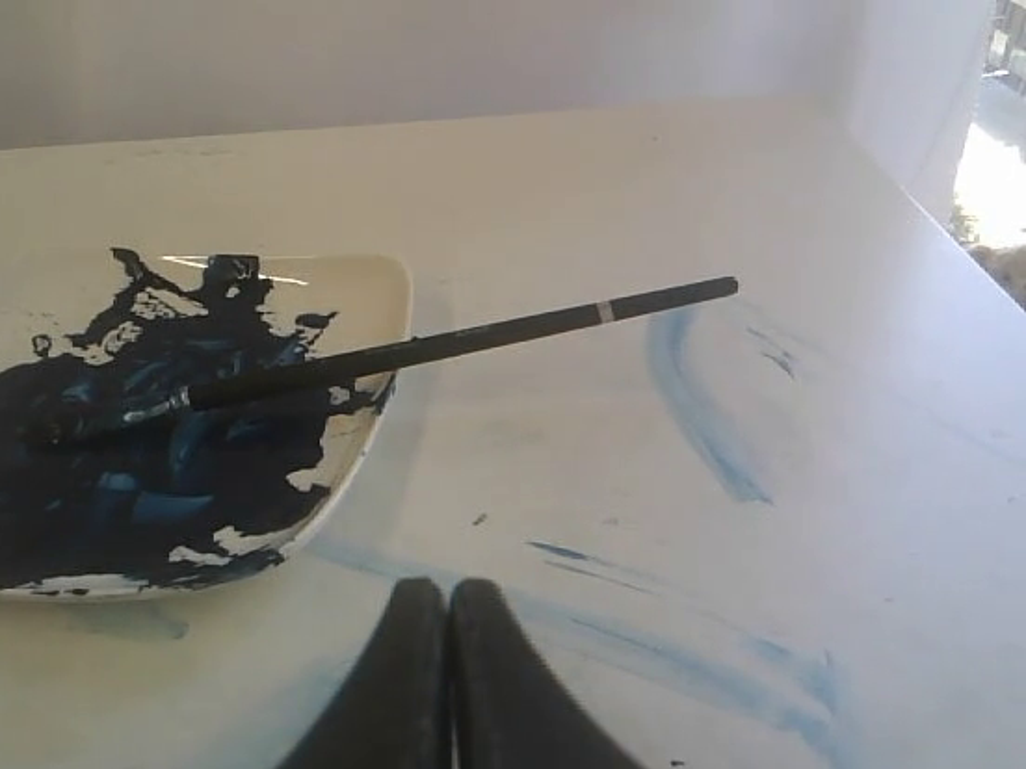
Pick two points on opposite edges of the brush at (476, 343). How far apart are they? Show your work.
Physical span ~ 32.7 cm
Edges: (24, 434), (735, 292)
Span in pixels = sqrt((735 - 24)**2 + (434 - 292)**2) = 725 px
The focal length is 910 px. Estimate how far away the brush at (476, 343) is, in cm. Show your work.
Distance = focal length * physical span / span in pixels = 910 * 32.7 / 725 = 41.0 cm
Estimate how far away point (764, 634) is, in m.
0.303
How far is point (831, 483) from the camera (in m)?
0.358
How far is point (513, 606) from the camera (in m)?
0.320
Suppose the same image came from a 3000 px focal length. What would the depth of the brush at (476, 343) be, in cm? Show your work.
Distance = focal length * physical span / span in pixels = 3000 * 32.7 / 725 = 135.3 cm
